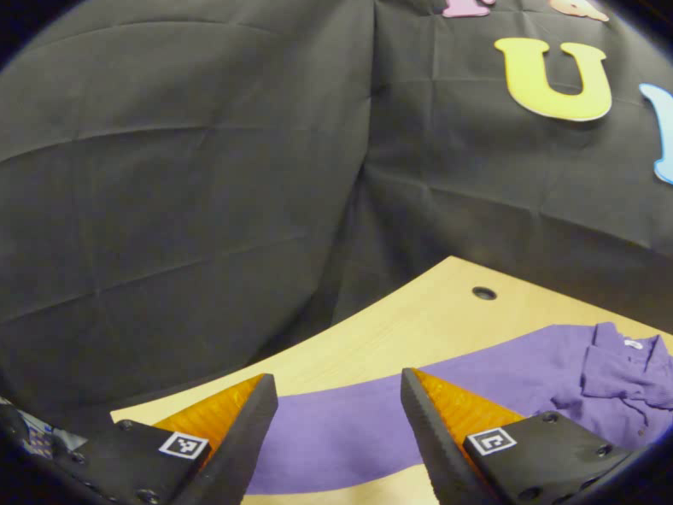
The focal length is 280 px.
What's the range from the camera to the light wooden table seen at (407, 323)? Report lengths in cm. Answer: About 39 centimetres.
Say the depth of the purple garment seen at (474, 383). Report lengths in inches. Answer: About 10 inches.
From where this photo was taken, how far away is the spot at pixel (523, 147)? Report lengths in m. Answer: About 0.55 metres.
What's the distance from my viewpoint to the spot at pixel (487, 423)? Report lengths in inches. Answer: About 3 inches.
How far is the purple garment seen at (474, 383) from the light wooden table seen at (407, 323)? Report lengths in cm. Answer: About 15 centimetres.
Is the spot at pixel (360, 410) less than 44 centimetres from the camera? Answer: Yes.
